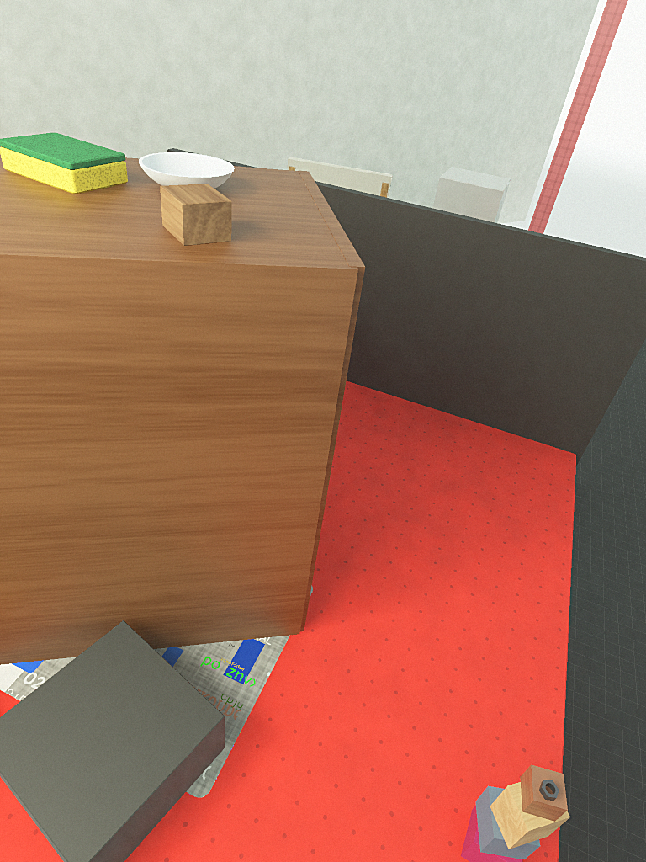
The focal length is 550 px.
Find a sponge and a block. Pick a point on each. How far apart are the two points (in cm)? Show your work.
Sponge: pixel (64, 162), depth ≈ 45.8 cm
Block: pixel (536, 798), depth ≈ 45.2 cm
Offset across the image ≈ 66.1 cm
Depth offset = 45.8 - 45.2 = 0.6 cm
Distance = sqrt(offset across the image^2 + depth offset^2) = sqrt(66.1^2 + 0.6^2) = 66.1 cm
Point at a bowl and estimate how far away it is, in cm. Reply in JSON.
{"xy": [186, 168], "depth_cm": 54.7}
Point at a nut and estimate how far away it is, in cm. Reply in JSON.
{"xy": [552, 787], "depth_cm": 45.7}
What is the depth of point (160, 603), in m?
0.63
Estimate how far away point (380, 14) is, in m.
3.13
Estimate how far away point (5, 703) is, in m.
0.62
